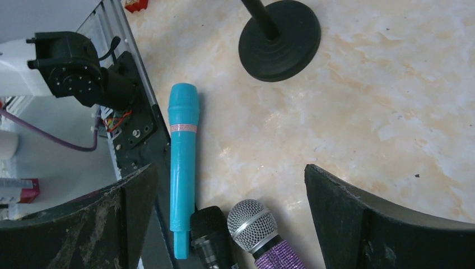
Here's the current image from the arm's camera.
### If you want to line up with the cyan mic seen at (182,162), is it a left or a right move?
Left.

### Given the gripper's current pointing direction, how far ahead of the fingertips is the cyan mic seen at (182,162)?
10.1cm.

